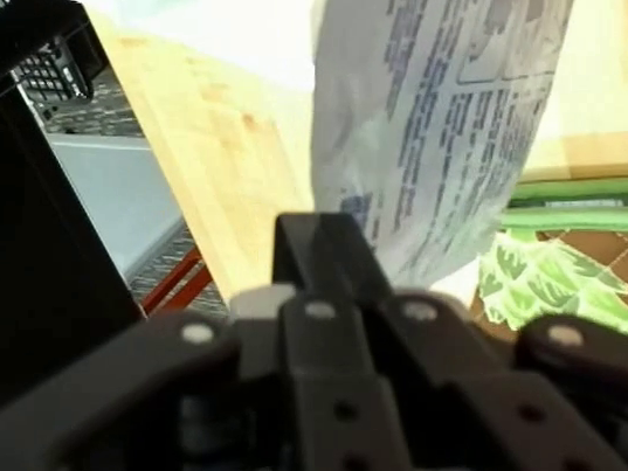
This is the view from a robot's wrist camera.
Operator: Let me know the depth of the spot at (573,250). Use centimeters.
Robot: The spot at (573,250) is at a depth of 36.9 centimeters.
Operator: please estimate depth for the spot at (304,98)
Use centimeters.
Robot: The camera sees the spot at (304,98) at a depth of 44.4 centimeters.
Operator: From this vantage point, how far off is the spot at (16,120) in centimeters?
Robot: Judging by eye, the spot at (16,120) is 98.8 centimeters from the camera.
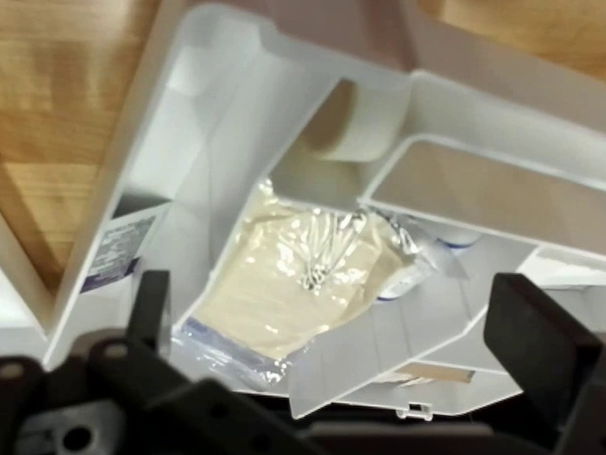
Operator: Let me know the depth of the spot at (38,23). Use centimeters.
Robot: The spot at (38,23) is at a depth of 14.1 centimeters.
Operator: please estimate depth for the spot at (210,147)
Use centimeters.
Robot: The camera sees the spot at (210,147) at a depth of 17.6 centimeters.
Operator: From this vantage point, how far off is the spot at (288,33) in centimeters?
Robot: Judging by eye, the spot at (288,33) is 10.3 centimeters from the camera.
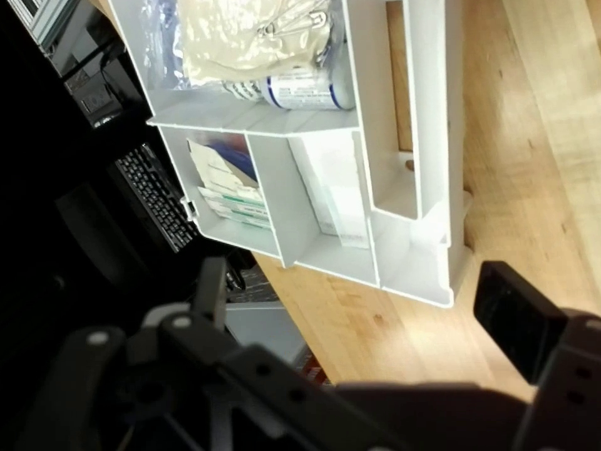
Operator: Let me know the depth of the spot at (101,95). Use centimeters.
Robot: The spot at (101,95) is at a depth of 93.0 centimeters.
Operator: please estimate depth for the spot at (317,304)
Use centimeters.
Robot: The camera sees the spot at (317,304) at a depth of 41.3 centimeters.
Operator: From this vantage point, how far off is the spot at (417,172) in centimeters?
Robot: Judging by eye, the spot at (417,172) is 22.0 centimeters from the camera.
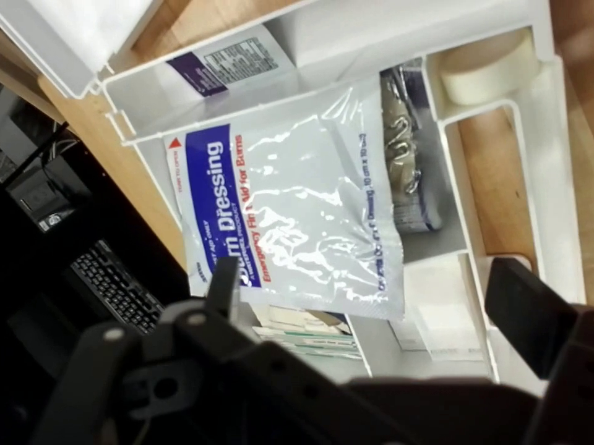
Operator: Let me know the depth of the spot at (473,185). Use centimeters.
Robot: The spot at (473,185) is at a depth of 22.8 centimeters.
Operator: please estimate depth for the spot at (393,137)
Use centimeters.
Robot: The camera sees the spot at (393,137) at a depth of 19.3 centimeters.
Operator: From this vantage point, how far off is the spot at (292,146) in centimeters?
Robot: Judging by eye, the spot at (292,146) is 21.6 centimeters from the camera.
